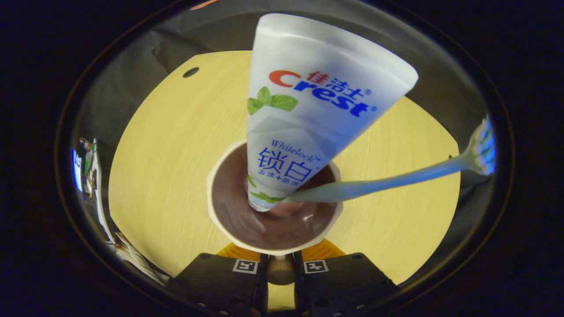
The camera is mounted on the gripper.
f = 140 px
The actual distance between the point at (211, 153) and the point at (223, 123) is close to 71 mm.
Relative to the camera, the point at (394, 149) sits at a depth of 233 mm.
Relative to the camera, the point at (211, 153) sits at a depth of 226 mm.
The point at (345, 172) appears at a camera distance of 224 mm.
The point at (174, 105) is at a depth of 257 mm.
